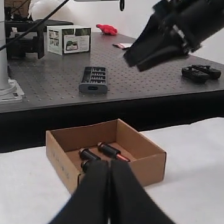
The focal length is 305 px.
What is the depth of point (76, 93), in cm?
68.1
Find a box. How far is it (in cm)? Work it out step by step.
Position in the image: (143, 169)
Endpoints: (50, 161), (162, 149)
Size in the image = √((162 − 50)² + (161 − 149)²) = 113 px
Actual size ≈ 17.9 cm
Depth = focal length × actual size / size in the image = 305 × 17.9 / 113 = 48.3 cm
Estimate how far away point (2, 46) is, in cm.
60.9
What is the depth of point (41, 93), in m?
0.666
